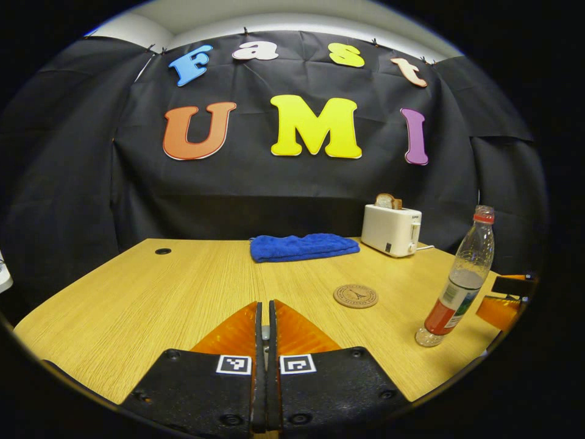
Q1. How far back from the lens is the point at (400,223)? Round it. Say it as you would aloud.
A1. Fifty centimetres.

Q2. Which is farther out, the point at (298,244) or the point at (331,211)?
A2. The point at (331,211).

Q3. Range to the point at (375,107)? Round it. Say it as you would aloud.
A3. Sixty-five centimetres.

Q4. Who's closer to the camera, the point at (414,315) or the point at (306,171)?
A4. The point at (414,315).

